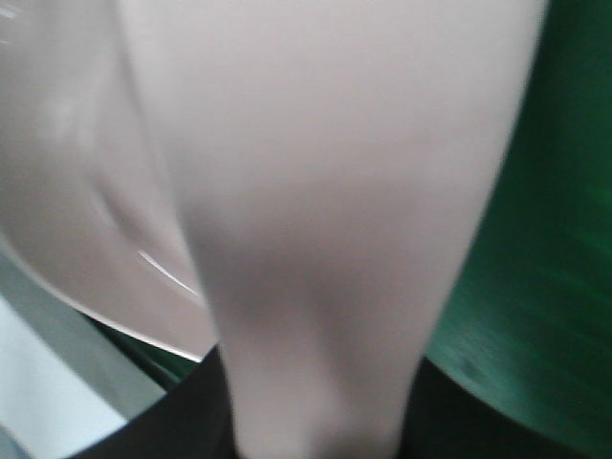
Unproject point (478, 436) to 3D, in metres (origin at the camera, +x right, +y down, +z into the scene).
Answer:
(0.025, 0.033, 0.069)

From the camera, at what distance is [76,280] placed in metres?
0.217

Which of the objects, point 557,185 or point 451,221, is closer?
point 451,221

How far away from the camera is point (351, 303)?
74 mm

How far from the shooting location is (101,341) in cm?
25.7

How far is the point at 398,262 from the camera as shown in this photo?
0.256 feet

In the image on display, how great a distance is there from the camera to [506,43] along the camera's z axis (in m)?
0.109

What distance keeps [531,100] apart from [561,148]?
0.026 metres

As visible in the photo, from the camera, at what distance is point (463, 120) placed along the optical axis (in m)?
0.092

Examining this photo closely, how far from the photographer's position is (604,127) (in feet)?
0.681

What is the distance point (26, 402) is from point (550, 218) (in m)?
0.286

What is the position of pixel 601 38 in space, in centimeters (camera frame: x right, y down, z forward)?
(10.8, -6.4, 17.4)

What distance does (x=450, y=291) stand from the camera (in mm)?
221

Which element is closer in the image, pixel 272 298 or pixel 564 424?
pixel 272 298

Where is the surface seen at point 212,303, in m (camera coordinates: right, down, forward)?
(-0.016, 0.016, 0.081)

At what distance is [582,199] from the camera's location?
21.3 centimetres

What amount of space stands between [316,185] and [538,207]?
18.0 centimetres

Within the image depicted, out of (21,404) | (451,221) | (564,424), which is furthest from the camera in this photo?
(21,404)

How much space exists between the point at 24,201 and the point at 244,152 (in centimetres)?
18.0

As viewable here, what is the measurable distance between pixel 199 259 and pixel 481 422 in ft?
0.168

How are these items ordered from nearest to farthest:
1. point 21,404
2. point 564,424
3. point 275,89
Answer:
point 275,89 → point 564,424 → point 21,404

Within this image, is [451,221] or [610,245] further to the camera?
[610,245]

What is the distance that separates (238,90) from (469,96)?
46 millimetres
